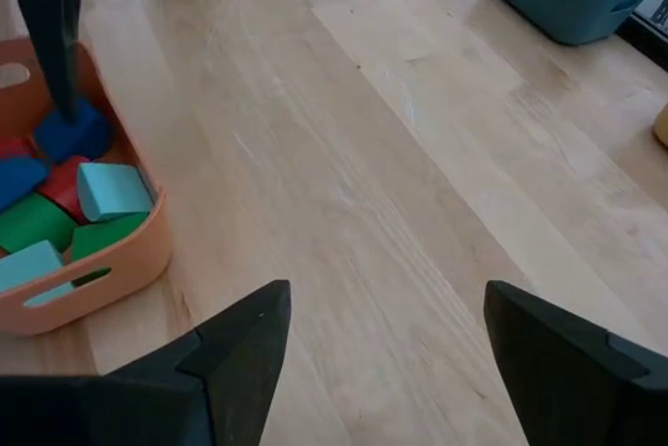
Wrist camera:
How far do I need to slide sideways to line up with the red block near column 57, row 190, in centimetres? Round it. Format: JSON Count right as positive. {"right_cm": -17}
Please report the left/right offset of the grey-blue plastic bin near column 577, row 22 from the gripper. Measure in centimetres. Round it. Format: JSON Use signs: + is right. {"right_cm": 20}
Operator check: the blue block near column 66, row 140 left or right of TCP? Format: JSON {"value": "left"}
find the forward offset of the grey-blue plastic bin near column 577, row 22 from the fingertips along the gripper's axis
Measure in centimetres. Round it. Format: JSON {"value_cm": 32}
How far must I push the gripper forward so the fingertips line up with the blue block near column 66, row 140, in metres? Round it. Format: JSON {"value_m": 0.14}
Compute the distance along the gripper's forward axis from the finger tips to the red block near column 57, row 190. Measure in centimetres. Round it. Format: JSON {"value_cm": 11}
